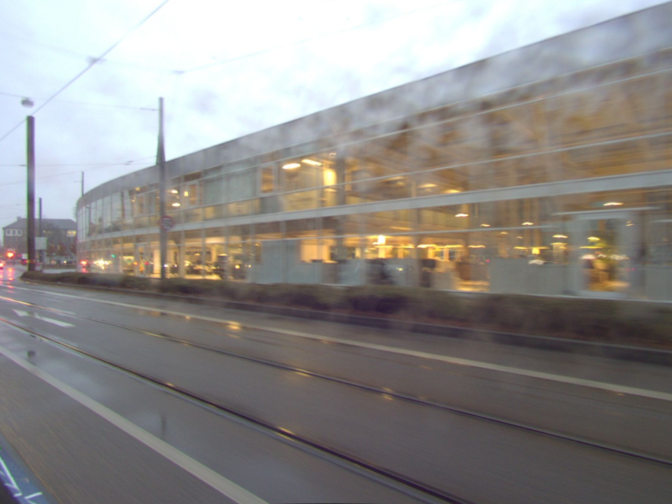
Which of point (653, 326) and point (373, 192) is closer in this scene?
point (653, 326)

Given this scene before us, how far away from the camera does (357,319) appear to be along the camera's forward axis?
930 centimetres

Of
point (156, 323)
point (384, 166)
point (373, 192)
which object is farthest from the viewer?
point (373, 192)

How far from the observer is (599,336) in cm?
666

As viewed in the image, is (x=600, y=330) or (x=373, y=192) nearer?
(x=600, y=330)

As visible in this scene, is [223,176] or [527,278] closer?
[527,278]

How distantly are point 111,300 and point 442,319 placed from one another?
1308cm

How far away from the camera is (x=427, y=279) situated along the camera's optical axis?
1733 centimetres

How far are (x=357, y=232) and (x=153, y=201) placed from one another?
15.2 m

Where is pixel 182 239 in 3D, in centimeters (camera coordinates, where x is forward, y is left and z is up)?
(2393, 883, 71)

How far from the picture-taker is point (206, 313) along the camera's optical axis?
12.0 m

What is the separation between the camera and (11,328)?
9582 millimetres

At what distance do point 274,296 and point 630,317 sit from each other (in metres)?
8.09

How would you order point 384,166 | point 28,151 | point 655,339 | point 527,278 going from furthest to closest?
point 28,151, point 384,166, point 527,278, point 655,339

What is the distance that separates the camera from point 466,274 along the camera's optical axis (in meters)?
24.9

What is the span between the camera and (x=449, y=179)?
25545mm

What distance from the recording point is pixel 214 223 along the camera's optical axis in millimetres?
21799

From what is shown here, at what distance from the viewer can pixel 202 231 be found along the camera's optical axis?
2255 cm

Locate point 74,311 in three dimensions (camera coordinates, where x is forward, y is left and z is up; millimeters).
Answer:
(12149, 7630, -1682)

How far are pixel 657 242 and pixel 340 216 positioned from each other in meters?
9.74

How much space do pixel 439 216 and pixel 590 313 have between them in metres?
6.95

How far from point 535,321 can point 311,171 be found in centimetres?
1419

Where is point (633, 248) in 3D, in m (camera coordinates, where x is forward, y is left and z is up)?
(10.19, -7.19, 0.10)
